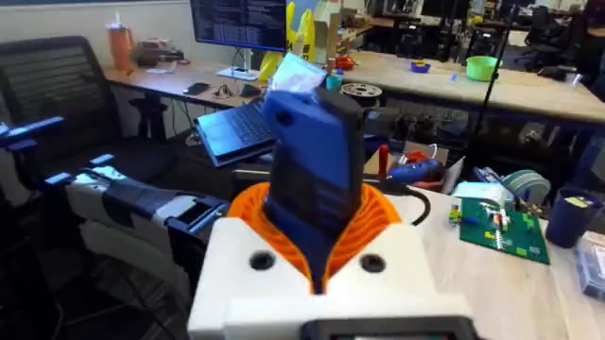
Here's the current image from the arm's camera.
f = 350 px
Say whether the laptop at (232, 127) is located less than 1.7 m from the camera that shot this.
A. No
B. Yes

B. Yes

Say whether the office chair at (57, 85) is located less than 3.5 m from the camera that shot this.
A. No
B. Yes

B. Yes

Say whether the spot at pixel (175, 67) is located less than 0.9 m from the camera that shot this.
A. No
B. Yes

A. No

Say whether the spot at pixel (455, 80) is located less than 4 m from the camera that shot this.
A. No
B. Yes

B. Yes

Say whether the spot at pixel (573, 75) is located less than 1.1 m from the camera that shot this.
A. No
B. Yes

A. No

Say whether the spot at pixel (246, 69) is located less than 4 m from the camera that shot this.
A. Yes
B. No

A. Yes

